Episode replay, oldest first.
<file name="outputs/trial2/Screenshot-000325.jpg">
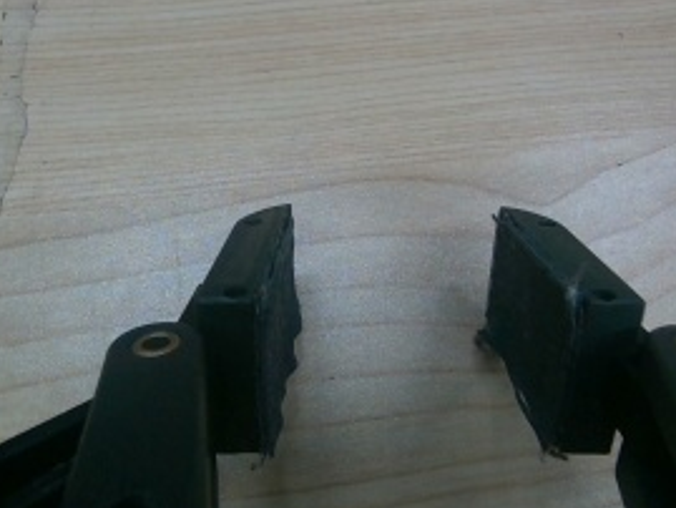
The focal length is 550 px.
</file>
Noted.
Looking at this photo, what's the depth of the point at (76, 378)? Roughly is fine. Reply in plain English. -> The point at (76, 378) sits 11 centimetres from the camera.
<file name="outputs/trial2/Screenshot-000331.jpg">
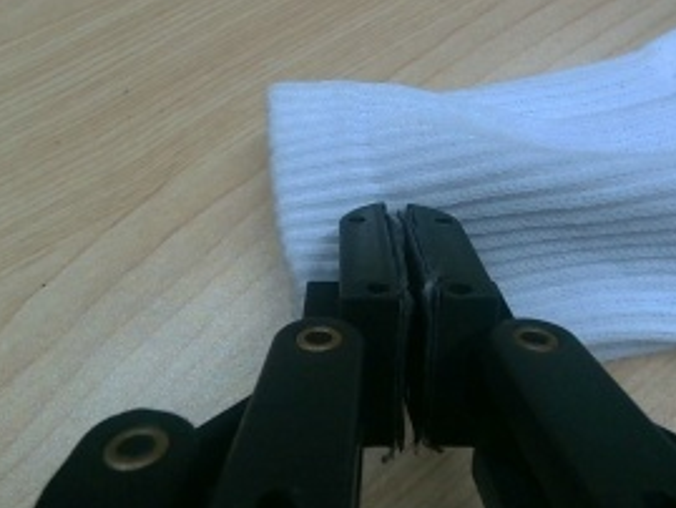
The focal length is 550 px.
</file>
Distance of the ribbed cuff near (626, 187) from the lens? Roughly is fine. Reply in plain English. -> Measured from the camera, the ribbed cuff near (626, 187) is 10 centimetres away.
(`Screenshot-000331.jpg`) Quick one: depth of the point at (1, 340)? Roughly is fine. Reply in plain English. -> The estimated depth of the point at (1, 340) from the camera is 13 centimetres.
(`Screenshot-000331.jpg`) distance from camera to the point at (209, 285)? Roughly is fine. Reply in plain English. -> The depth of the point at (209, 285) is 13 centimetres.
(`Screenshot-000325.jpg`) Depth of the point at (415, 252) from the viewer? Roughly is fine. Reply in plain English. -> Seen from the camera, the point at (415, 252) lies at a depth of 12 centimetres.
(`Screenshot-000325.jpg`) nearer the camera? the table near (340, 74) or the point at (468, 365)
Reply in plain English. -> Measured from the camera, the closer of the table near (340, 74) and the point at (468, 365) is the point at (468, 365).
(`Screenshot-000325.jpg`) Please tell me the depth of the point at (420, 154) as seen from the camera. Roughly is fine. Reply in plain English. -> Looking through the camera, the point at (420, 154) is about 13 centimetres away.
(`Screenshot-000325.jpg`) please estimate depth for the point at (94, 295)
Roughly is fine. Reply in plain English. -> The point at (94, 295) sits 12 centimetres from the camera.
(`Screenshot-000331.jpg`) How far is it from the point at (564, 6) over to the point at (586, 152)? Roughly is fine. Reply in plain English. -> In the real scene, the point at (564, 6) and the point at (586, 152) are separated by 7 centimetres, point to point.
